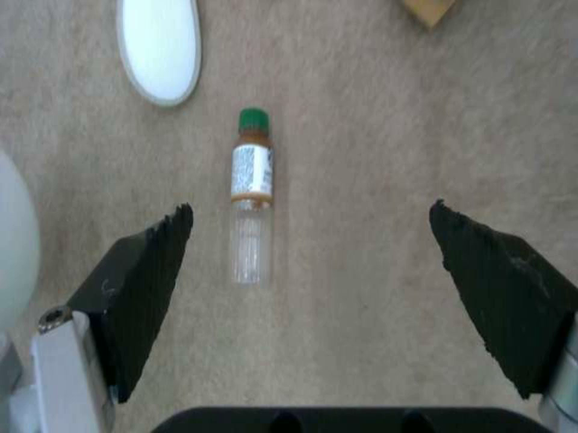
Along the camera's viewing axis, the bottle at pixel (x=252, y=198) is 360 mm out.
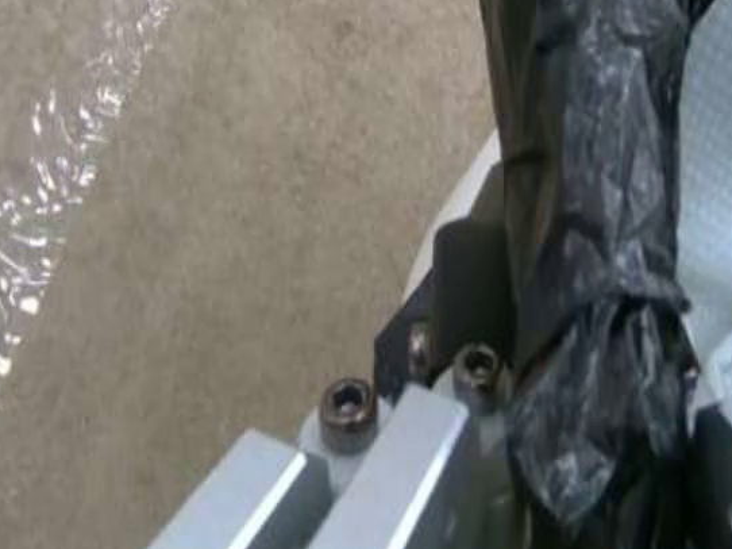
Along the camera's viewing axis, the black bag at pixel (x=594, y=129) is 92 mm out.
